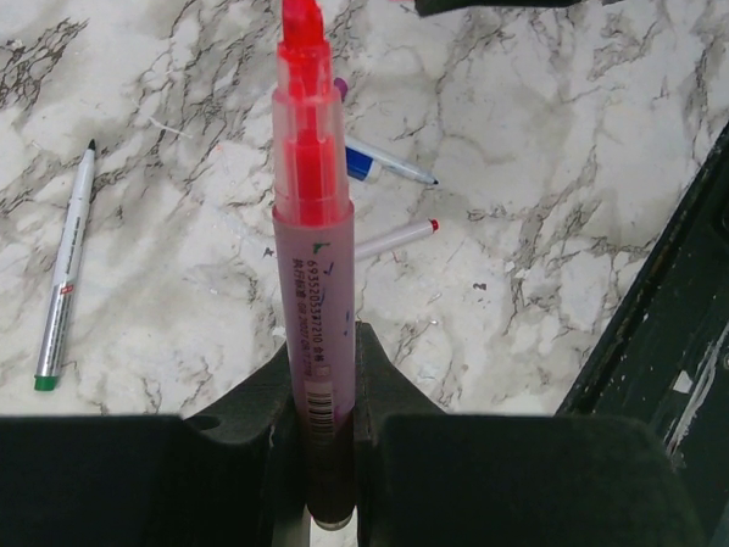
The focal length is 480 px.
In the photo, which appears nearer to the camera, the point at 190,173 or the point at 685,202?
the point at 190,173

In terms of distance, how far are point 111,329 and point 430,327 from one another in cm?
18.4

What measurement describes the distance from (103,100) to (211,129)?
0.06m

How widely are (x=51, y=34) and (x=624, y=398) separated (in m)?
0.43

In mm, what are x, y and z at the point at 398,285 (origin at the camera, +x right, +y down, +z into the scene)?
(21, 8, 298)

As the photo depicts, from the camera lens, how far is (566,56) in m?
0.35

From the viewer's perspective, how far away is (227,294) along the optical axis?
0.892 ft

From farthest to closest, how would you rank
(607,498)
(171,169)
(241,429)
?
1. (171,169)
2. (241,429)
3. (607,498)

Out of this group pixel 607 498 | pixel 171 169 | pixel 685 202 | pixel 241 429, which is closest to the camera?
pixel 607 498

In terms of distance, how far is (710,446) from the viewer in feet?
1.11

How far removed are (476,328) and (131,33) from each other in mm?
275

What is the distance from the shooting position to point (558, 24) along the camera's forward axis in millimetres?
357

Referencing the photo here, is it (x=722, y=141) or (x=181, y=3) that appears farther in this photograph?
(x=722, y=141)

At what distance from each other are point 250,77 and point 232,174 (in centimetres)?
6.4

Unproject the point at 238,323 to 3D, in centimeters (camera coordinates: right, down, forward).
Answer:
(-7.2, 2.8, 27.1)

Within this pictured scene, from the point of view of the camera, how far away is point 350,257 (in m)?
0.07

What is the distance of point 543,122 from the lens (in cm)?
34.2

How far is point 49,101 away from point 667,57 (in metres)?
0.44

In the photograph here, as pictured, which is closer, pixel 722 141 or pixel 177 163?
pixel 177 163

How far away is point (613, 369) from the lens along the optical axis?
33.2 cm

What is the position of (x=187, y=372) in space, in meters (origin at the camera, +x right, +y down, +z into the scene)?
(-0.098, 0.054, 0.261)

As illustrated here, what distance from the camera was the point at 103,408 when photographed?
24.9 centimetres

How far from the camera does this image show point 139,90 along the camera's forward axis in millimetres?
274
